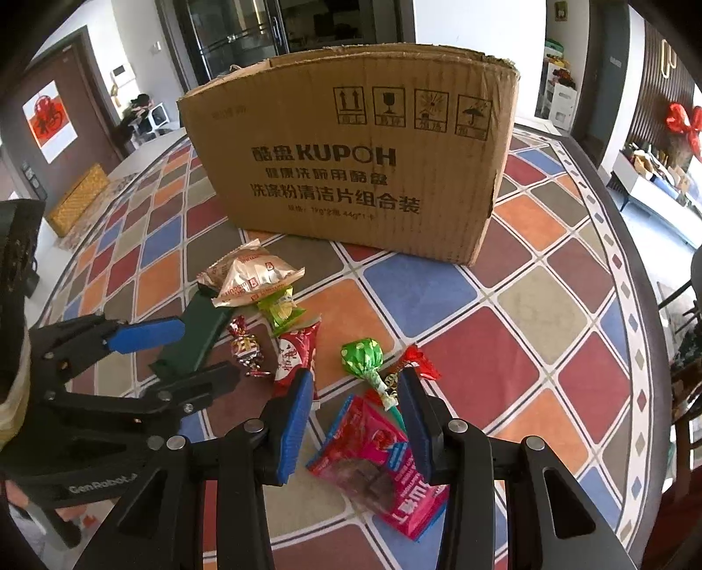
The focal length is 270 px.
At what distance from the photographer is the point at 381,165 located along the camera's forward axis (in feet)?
0.474

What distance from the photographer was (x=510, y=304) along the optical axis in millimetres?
180

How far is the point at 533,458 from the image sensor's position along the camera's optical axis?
0.182 ft

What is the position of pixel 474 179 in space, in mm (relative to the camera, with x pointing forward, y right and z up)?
(130, 67, 69)

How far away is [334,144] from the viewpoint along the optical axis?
0.141 meters

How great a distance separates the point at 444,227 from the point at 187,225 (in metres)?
0.299

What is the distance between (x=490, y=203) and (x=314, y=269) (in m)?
0.141

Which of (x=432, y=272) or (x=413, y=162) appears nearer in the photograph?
(x=413, y=162)

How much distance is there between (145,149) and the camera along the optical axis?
651 mm

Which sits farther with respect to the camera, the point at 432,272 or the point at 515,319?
the point at 432,272

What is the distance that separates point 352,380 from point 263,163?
6.40 inches

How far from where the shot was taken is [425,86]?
9.4 cm

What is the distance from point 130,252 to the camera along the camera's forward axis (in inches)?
11.16

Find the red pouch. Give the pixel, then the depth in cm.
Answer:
(386, 464), 12.3 cm

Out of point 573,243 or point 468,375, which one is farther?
point 573,243

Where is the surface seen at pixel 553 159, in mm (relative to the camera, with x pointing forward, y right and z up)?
(294, 311, 223)

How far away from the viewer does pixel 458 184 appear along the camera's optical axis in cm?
13.7

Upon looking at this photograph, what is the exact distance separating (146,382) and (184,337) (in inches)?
2.46
